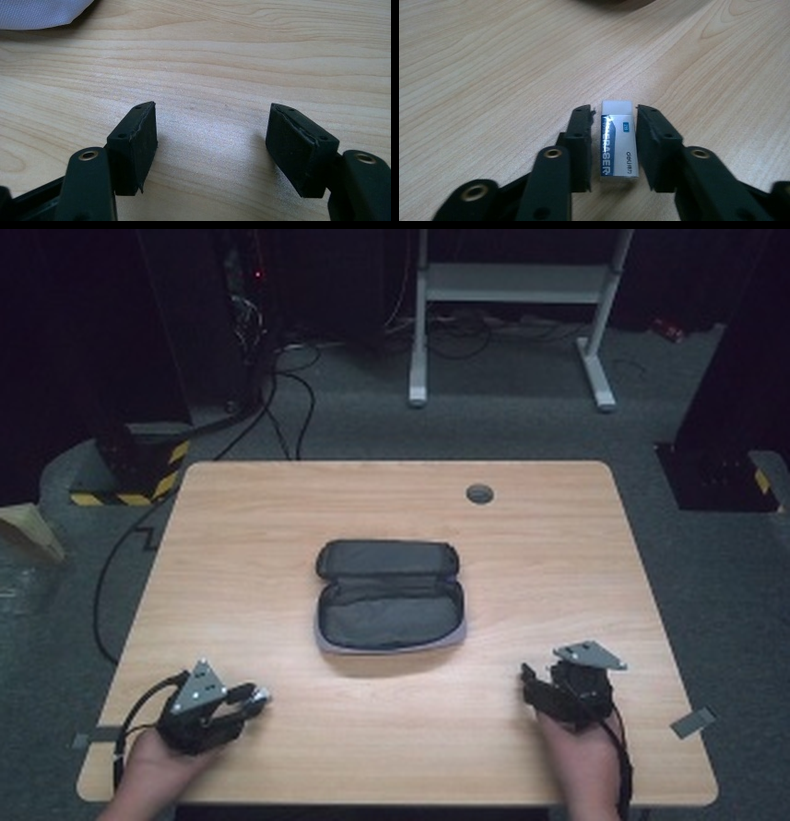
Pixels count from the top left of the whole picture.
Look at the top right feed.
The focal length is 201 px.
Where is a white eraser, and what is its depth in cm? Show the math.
Pixel: (618, 138)
Opposite edges: (619, 100), (619, 177)
Apparent span = 177 - 100 = 77 px
Physical span ≈ 3.7 cm
Distance = focal length * physical span / apparent span = 201 * 3.7 / 77 = 9.7 cm
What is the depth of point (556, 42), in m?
0.155
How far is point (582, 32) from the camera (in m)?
0.161
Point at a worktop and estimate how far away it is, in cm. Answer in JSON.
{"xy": [491, 69], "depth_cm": 14.0}
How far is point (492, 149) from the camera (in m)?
0.110
